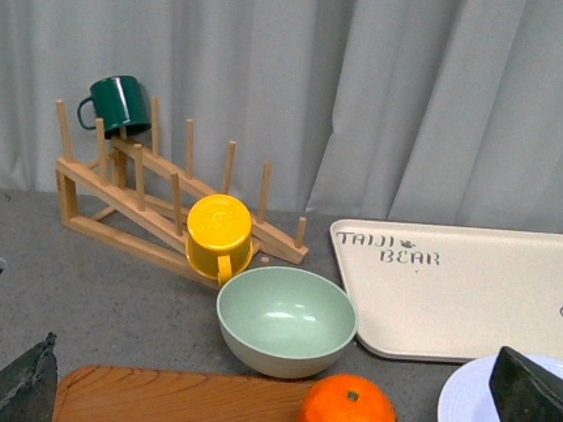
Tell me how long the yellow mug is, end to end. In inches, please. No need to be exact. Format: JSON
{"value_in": 4}
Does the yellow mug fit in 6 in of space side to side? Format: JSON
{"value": true}
